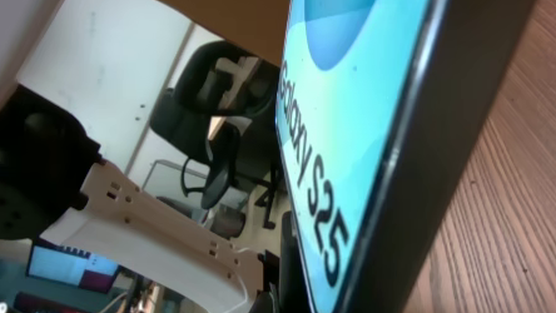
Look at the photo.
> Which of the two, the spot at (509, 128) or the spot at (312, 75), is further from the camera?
spot at (509, 128)
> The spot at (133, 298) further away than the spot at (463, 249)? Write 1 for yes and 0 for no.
1
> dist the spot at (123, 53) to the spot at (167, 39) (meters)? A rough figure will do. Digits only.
0.3
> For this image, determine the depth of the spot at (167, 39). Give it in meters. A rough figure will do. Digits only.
2.8
